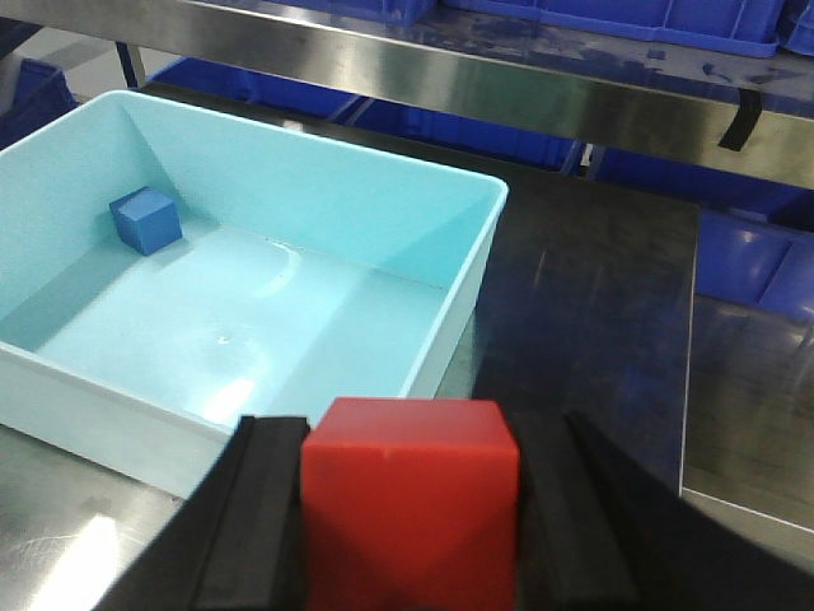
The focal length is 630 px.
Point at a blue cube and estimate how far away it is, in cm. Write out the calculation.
Location: (146, 220)
Opposite edges: (118, 234), (176, 205)
Apparent size = √((176 − 118)² + (234 − 205)²) = 65 px
True size ≈ 5.1 cm
Depth = focal length × true size ÷ apparent size = 630 × 5.1 ÷ 65 = 49.4 cm
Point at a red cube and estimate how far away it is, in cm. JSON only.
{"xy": [410, 503], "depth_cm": 9.7}
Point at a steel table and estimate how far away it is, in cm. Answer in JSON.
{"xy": [598, 293], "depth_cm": 48.5}
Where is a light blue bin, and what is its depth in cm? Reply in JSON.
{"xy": [464, 287], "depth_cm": 35.8}
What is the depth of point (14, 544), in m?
0.319
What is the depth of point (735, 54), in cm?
64.1
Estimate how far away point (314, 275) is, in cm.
48.1
